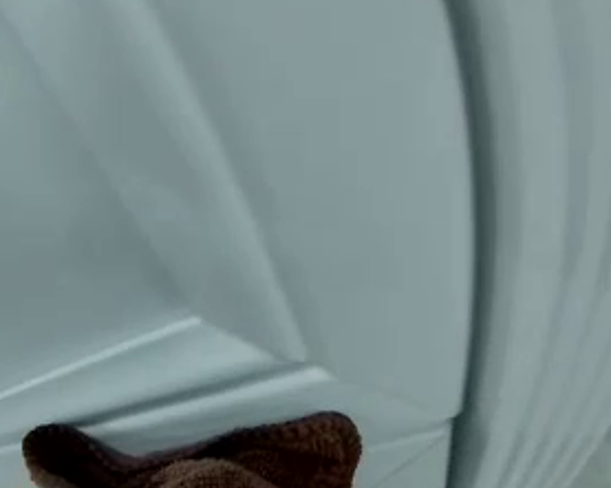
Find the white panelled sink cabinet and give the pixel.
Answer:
(153, 87)

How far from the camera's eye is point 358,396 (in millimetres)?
82

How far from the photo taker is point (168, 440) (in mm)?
79

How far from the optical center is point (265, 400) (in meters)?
0.08

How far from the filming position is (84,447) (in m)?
0.07

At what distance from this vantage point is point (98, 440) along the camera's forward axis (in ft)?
0.22

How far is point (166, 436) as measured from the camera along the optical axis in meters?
0.08

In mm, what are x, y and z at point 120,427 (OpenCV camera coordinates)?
(-50, 49, 72)

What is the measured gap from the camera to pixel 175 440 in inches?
3.12

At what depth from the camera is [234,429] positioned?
76 millimetres
